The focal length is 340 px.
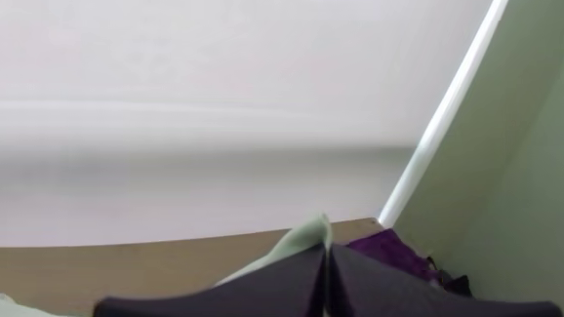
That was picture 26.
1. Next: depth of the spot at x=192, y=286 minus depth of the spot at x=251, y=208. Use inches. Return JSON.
{"result_in": -9}
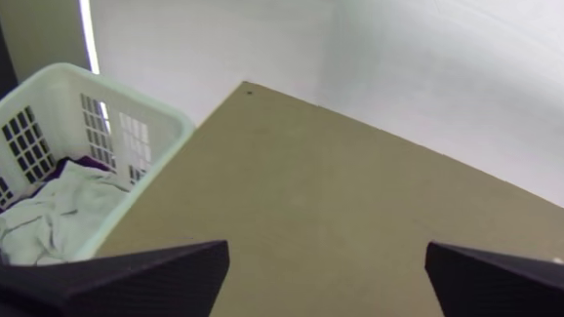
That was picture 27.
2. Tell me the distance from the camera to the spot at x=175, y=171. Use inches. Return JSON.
{"result_in": 15}
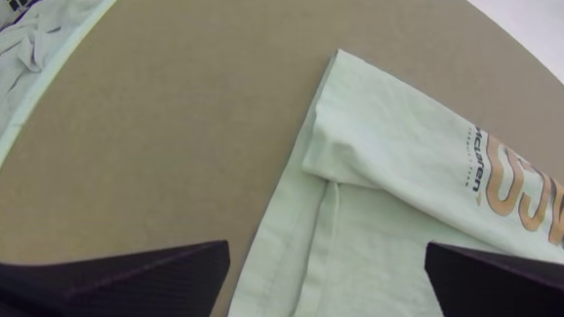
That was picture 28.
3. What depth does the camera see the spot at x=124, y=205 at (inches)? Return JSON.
{"result_in": 10}
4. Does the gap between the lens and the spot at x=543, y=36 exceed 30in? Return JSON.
{"result": false}
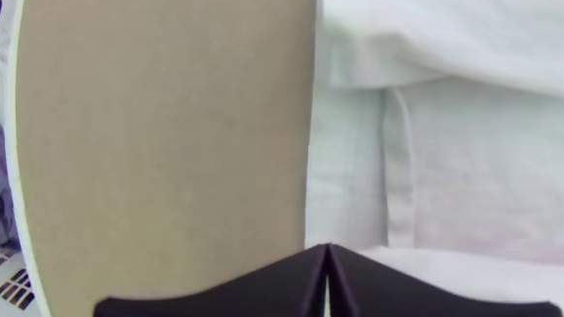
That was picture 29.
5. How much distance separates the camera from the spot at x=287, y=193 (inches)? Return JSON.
{"result_in": 8}
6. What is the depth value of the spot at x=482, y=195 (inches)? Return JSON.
{"result_in": 7}
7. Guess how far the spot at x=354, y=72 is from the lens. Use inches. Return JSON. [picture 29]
{"result_in": 6}
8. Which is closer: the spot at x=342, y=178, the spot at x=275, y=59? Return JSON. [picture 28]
{"result": "spot at x=342, y=178"}
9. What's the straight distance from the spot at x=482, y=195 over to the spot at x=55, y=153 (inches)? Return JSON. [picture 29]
{"result_in": 12}
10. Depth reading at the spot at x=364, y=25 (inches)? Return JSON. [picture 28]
{"result_in": 13}
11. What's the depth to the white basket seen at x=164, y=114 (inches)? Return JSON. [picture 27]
{"result_in": 19}
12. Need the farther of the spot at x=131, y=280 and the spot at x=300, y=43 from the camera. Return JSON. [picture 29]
{"result": "spot at x=131, y=280"}
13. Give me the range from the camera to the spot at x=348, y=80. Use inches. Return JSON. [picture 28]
{"result_in": 12}
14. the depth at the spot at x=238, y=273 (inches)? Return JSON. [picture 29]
{"result_in": 8}
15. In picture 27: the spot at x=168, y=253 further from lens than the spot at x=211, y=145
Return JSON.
{"result": false}
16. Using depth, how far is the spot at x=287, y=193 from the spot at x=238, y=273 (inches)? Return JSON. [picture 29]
{"result_in": 3}
